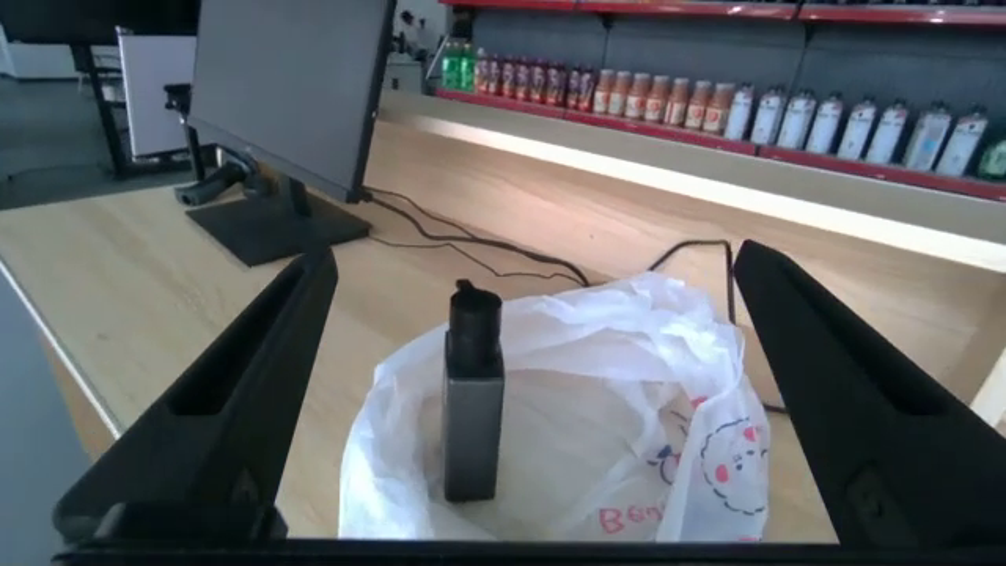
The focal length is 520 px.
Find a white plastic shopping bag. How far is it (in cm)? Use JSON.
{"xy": [690, 378], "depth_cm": 39.5}
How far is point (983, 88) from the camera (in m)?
1.53
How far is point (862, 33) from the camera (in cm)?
162.7
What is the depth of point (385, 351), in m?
0.48
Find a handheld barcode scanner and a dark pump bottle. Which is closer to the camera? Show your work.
Handheld barcode scanner: at (212, 187), depth ≈ 78.5 cm
Dark pump bottle: at (473, 398), depth ≈ 29.5 cm
Compare the depths: 29.5 < 78.5
Answer: dark pump bottle
